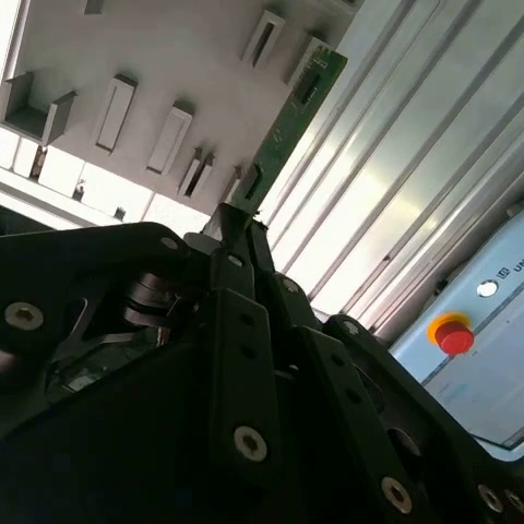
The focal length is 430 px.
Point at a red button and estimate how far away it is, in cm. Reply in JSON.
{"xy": [453, 337], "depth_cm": 37.1}
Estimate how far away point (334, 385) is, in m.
0.08
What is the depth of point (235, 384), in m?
0.07
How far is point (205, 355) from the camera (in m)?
0.08
